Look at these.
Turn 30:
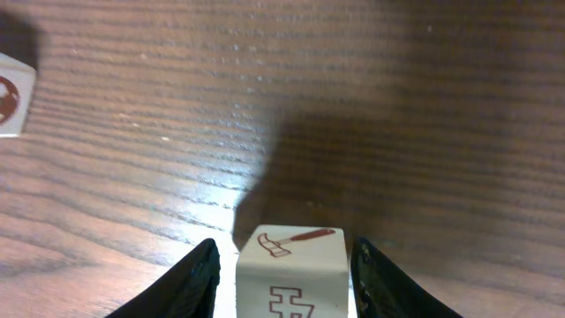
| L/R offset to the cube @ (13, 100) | left: 4.1 inches |
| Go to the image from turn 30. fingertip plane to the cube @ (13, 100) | 1.5 inches |
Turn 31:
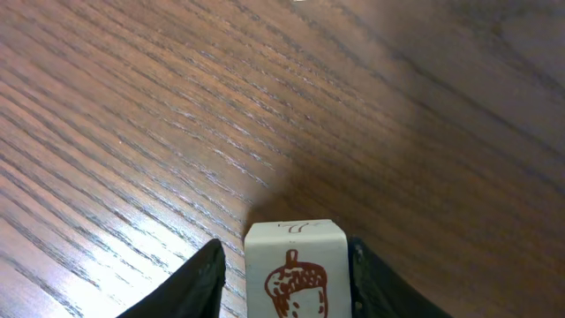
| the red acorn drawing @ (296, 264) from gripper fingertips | 0.3 inches |
